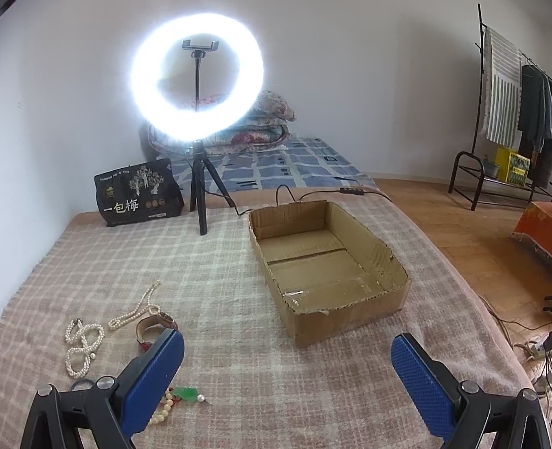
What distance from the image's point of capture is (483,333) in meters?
0.248

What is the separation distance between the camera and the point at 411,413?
17.8cm

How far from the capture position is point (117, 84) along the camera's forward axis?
827 mm

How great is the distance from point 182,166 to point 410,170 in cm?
170.9

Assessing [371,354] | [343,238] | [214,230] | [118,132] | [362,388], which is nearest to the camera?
[362,388]

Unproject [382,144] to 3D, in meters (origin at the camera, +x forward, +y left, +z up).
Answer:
(1.735, -0.796, 0.637)

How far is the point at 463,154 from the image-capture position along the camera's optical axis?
1.565 m

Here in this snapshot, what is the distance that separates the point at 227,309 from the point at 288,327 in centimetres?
9.9

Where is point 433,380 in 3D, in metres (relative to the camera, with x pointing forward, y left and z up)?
(0.059, -0.053, -0.050)

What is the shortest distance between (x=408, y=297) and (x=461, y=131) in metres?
2.139

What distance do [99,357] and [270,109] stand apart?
1.153 m

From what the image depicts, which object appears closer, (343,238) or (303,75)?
(343,238)

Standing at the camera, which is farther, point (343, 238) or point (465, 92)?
point (465, 92)

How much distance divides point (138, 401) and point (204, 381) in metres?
0.216

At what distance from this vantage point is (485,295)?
2.352 feet

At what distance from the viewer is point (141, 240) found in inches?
20.14

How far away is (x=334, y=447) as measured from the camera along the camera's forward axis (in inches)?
6.37

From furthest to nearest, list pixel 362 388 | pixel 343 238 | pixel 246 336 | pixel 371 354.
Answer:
pixel 343 238, pixel 246 336, pixel 371 354, pixel 362 388

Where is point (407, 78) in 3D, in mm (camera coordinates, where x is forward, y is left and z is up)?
(1466, -956, 1136)

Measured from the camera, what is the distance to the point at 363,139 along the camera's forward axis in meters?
1.719

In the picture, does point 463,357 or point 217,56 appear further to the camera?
point 217,56

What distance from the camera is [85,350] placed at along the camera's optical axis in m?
0.252

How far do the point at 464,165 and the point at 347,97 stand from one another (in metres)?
1.143
